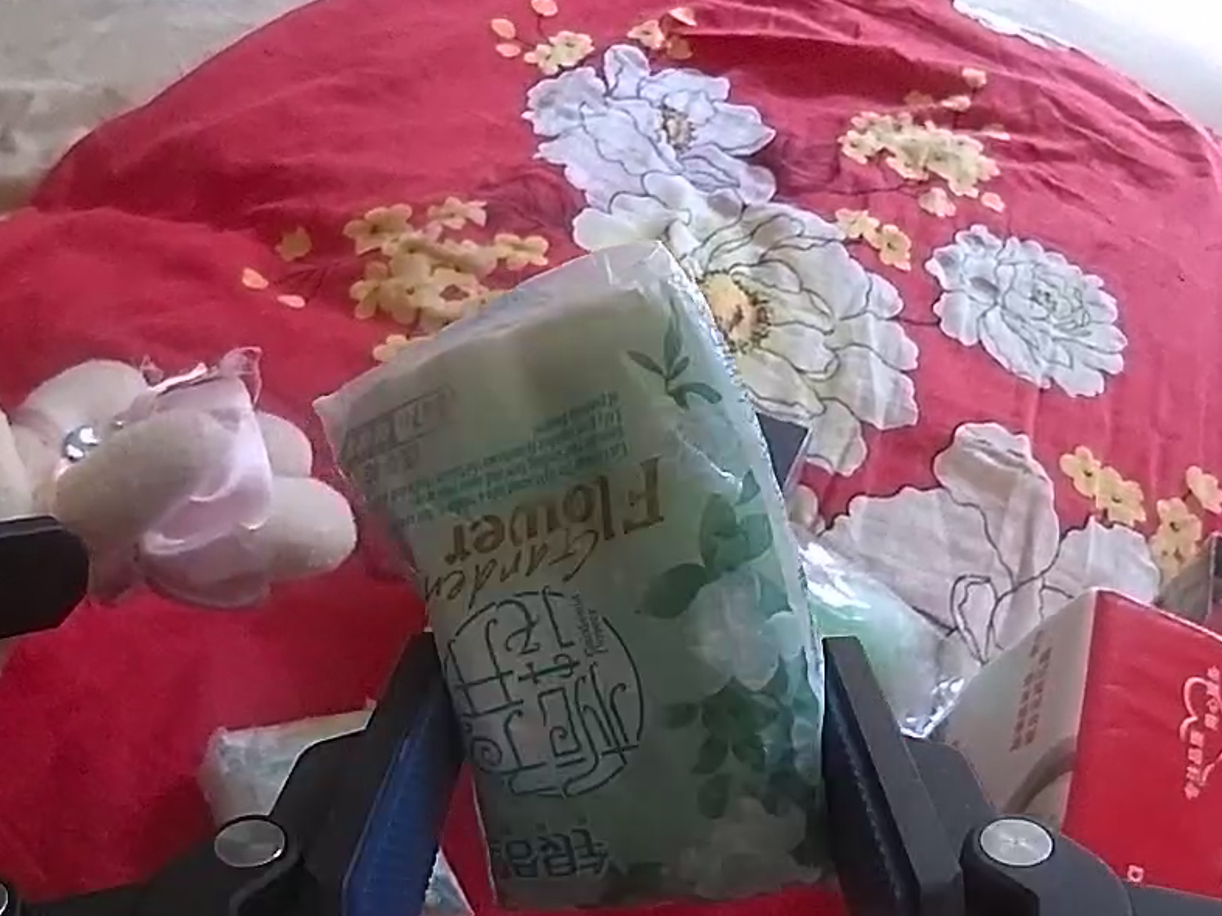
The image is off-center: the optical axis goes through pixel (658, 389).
Give the 3D coordinates of the green-and-white tissue pack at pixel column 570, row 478 relative to the camera origin, in metres, with the axis convention x forward, y right, z down.
Answer:
(0.105, -0.008, 0.007)
